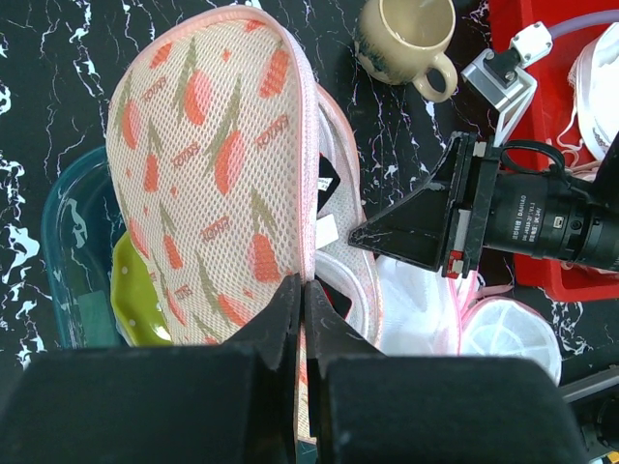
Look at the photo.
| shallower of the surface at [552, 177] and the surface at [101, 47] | The surface at [552, 177]. |
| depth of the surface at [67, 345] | 30.5 centimeters. |
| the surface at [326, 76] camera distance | 45.1 centimeters. |
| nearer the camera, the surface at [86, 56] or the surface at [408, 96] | The surface at [86, 56]. |
